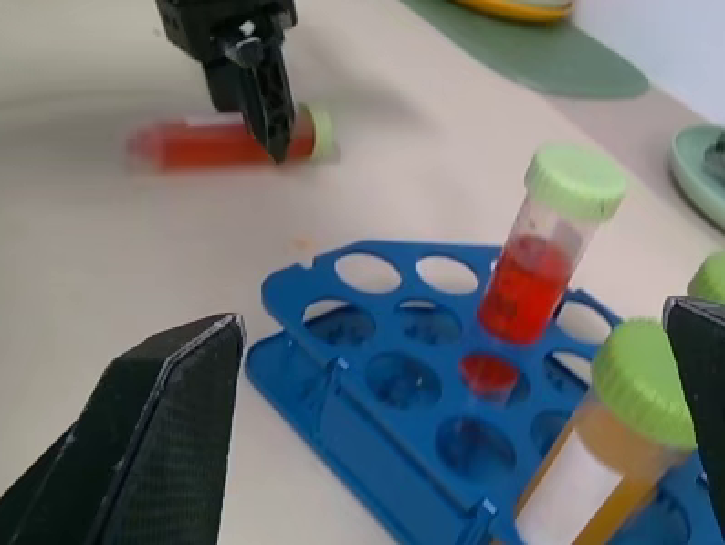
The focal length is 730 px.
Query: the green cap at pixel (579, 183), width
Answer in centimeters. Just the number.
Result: 3.3
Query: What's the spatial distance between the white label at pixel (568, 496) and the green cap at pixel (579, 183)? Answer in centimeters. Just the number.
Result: 10.4
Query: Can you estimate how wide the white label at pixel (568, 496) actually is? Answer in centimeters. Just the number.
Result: 1.6
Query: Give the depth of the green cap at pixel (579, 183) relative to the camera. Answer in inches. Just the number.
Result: 9.5
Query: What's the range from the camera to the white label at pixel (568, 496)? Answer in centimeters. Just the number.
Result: 19.3
